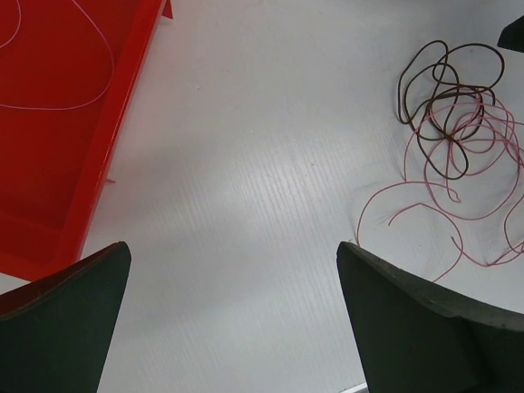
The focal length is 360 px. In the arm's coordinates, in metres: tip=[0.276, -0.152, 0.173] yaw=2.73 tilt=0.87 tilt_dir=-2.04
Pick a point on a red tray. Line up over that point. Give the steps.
Red tray: at (25, 171)
Where the gripper would land: (222, 226)
Error right in the image ≈ -0.163 m
Error up in the image ≈ 0.046 m
Image right, in the arm's axes = (cos(yaw), sin(yaw)) = (cos(2.73), sin(2.73)) = (-0.916, 0.400)
Image up, in the arm's axes = (-sin(yaw), cos(yaw)) = (-0.400, -0.916)
Move = error right * image right + error up * image up = -0.163 * (-0.916, 0.400) + 0.046 * (-0.400, -0.916) = (0.131, -0.107) m
Goal = tip + move = (0.276, -0.152) + (0.131, -0.107) = (0.407, -0.259) m
Distance to move = sqrt(0.131^2 + (-0.107)^2) = 0.169 m
Lined up already (within 0.02 m)? 0.169 >= 0.02, so no
